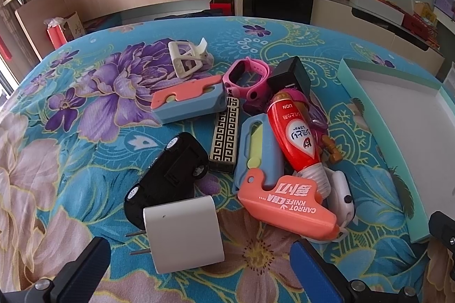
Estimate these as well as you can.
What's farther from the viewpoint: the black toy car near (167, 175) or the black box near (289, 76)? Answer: the black box
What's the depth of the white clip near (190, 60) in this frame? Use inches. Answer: 9.3 inches, roughly.
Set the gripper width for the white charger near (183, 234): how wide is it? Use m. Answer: Looks like 0.041 meters.
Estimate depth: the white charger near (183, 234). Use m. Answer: It's 0.119 meters away.
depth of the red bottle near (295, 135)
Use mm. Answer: Roughly 135 millimeters.
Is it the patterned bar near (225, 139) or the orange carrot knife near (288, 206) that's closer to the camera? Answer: The closer one is the orange carrot knife.
